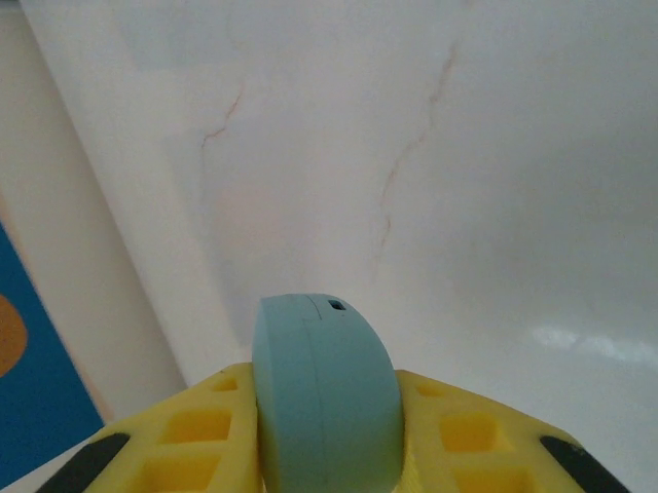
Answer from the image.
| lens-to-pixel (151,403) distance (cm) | 68 |
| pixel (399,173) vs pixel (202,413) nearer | pixel (202,413) |
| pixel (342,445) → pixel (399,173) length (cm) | 10 |
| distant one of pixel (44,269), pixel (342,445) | pixel (44,269) |
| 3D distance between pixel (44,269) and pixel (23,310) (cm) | 6 |
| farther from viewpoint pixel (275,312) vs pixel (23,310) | pixel (23,310) |
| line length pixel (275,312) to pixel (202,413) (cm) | 2 |
